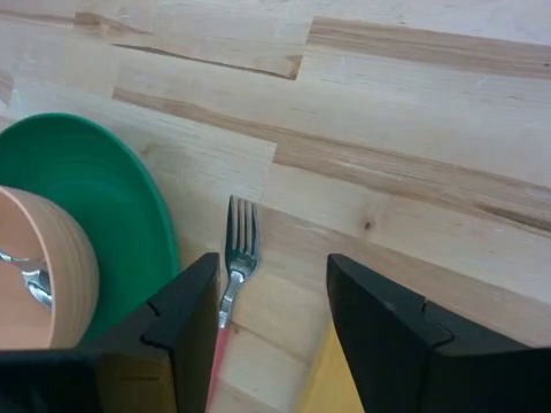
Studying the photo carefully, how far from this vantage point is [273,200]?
0.262 meters

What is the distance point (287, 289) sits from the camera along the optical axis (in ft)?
0.852

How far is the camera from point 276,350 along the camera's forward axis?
262mm

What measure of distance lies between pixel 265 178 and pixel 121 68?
0.161 meters

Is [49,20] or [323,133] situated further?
[49,20]

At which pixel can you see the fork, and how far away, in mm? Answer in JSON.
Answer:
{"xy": [237, 258], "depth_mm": 268}

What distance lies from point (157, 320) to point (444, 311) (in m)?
0.054

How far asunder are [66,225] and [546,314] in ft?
0.991

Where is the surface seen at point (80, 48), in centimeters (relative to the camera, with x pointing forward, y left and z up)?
(31.9, 17.4, 14.1)

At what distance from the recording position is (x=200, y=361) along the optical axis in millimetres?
75

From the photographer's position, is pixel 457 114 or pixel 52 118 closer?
pixel 457 114

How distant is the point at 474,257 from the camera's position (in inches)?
8.79

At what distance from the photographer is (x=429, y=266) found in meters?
0.231

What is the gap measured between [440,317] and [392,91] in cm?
19.4

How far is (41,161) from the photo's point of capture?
0.316 m

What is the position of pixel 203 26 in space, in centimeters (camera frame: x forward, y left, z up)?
(27.9, 5.5, 13.6)

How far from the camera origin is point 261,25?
0.865 ft

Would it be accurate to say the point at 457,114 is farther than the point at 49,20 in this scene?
No
